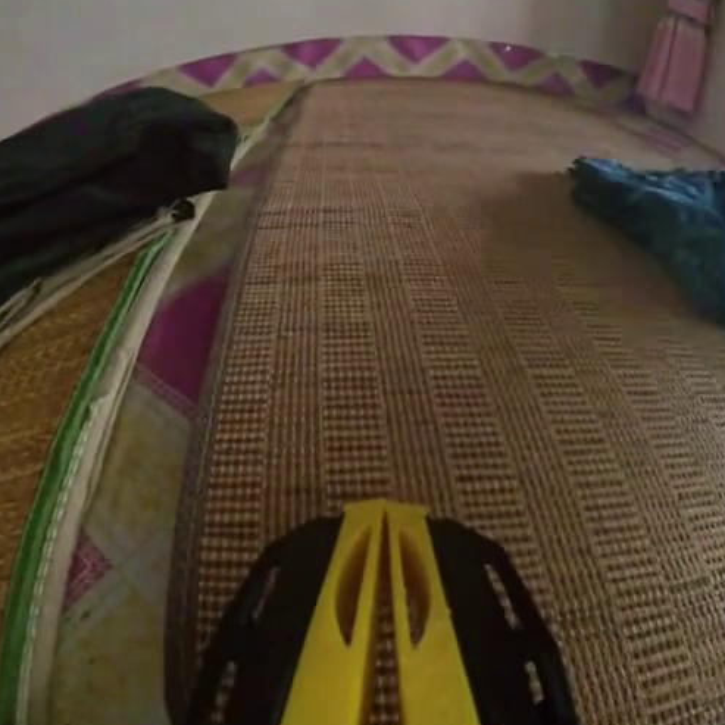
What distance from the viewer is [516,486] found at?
238mm

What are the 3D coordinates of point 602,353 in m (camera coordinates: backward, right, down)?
(-0.331, 0.205, -0.019)

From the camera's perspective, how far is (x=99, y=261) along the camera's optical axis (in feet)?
1.618

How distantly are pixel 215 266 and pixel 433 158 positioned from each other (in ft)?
1.500

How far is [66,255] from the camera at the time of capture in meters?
0.468

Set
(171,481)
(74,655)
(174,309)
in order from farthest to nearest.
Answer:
(174,309), (171,481), (74,655)

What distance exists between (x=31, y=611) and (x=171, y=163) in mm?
455

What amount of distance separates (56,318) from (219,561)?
0.401 m

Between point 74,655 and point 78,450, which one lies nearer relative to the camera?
point 74,655

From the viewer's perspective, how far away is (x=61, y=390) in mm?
339

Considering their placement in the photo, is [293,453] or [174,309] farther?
[174,309]

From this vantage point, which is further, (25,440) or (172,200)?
(172,200)

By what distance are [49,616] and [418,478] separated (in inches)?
10.52

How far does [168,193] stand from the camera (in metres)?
0.468

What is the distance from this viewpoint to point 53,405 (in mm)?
326

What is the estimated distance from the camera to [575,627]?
166 mm

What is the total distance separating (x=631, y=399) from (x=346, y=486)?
235 mm

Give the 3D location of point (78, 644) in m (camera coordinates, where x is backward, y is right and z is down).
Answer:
(-0.192, -0.194, 0.163)

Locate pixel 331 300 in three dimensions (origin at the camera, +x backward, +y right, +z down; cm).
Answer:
(-39.7, -2.9, -5.8)

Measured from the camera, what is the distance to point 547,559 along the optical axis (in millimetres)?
198

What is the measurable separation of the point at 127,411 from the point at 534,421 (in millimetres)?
338

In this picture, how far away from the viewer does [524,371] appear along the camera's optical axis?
0.316 metres

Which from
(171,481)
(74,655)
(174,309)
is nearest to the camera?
(74,655)
